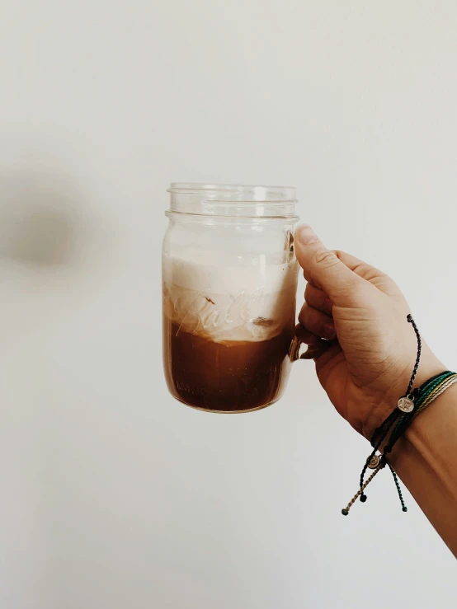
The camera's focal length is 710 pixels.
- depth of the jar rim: 40 cm
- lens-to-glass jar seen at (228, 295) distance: 39 cm
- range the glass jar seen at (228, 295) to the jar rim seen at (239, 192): 6 cm
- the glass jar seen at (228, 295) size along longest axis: 13 cm
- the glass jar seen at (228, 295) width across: 8 cm
